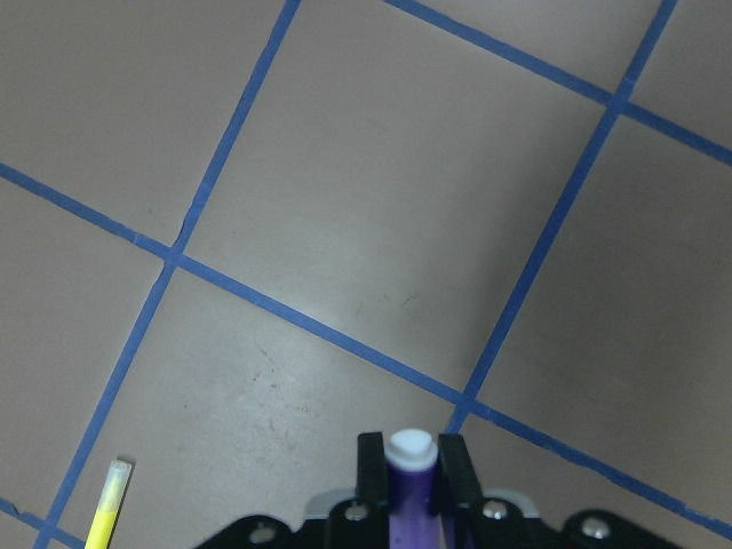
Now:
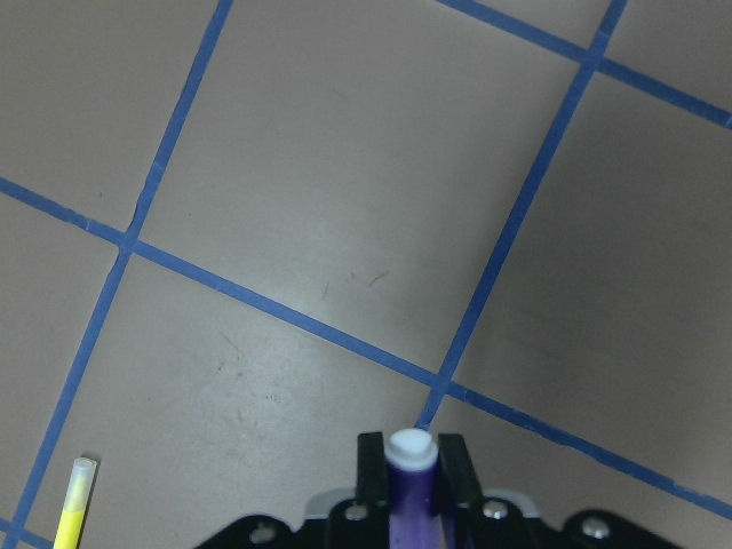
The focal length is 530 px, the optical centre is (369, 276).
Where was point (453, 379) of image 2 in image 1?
[477, 398]
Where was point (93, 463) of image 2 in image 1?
[128, 466]
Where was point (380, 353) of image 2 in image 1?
[408, 371]
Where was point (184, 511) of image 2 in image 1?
[213, 516]
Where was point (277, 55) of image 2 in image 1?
[323, 88]
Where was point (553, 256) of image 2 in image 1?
[575, 285]
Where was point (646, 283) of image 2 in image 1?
[663, 313]
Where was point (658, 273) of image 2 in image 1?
[674, 305]
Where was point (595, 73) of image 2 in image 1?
[620, 116]
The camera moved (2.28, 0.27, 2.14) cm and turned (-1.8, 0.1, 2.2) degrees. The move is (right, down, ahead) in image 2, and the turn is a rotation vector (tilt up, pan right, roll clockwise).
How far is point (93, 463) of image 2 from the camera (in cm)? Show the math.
In image 1: (128, 466)
Lens distortion: small
Corrected for the turn = (128, 466) rotated by (1.8, -0.1, -2.2) degrees = (137, 457)
Disparity in x = 137 - 93 = 44 px
Pixels from centre = 137 - 369 = -232 px
Depth = (focal length * move right - pixels from centre * move ahead) / disparity = (530 * 2.28 - (-232) * 2.14) / 44 = (1208.4 - (-496.48)) / 44 = 1704.88 / 44 = 38.7 cm
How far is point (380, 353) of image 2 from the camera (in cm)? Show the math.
In image 1: (408, 371)
Lens distortion: small
Corrected for the turn = (408, 371) rotated by (1.8, -0.1, -2.2) degrees = (410, 352)
Disparity in x = 410 - 380 = 30 px
Pixels from centre = 410 - 369 = 41 px
Depth = (focal length * move right - pixels from centre * move ahead) / disparity = (530 * 2.28 - 41 * 2.14) / 30 = (1208.4 - 87.74) / 30 = 1120.66 / 30 = 37.4 cm
